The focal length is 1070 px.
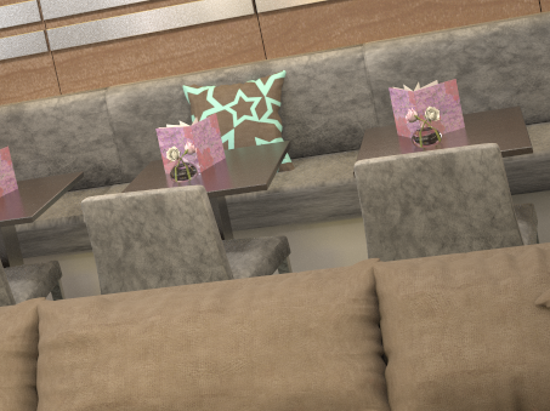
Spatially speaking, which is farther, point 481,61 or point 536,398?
point 481,61

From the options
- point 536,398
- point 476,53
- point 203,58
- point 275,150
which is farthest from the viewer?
point 203,58

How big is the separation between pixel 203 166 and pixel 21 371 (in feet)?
3.97

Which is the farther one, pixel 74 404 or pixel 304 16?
pixel 304 16

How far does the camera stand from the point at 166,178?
3.53 meters

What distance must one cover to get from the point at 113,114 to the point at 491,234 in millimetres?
1925

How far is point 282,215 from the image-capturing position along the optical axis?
3910 mm

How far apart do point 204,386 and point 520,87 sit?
2.16 meters

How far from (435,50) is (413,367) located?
2.02m

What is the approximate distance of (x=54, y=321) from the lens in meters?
2.50

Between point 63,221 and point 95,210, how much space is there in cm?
107

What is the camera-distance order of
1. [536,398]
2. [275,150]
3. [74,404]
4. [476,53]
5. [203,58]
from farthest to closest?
[203,58], [476,53], [275,150], [74,404], [536,398]

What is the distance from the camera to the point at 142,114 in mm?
4288

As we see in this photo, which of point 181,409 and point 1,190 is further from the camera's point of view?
point 1,190

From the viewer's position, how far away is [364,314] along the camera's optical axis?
2.33 metres

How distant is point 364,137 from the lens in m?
3.55

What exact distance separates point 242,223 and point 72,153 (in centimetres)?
88

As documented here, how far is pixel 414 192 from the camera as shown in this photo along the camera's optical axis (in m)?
2.86

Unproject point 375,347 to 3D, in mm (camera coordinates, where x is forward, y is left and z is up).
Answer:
(2332, -206, -288)

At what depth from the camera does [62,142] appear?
14.4 feet

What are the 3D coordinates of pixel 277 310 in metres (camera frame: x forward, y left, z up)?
(2.34, 0.00, -0.22)

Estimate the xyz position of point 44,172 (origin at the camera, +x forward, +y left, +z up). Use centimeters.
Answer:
(444, 96, 13)

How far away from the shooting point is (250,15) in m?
4.28
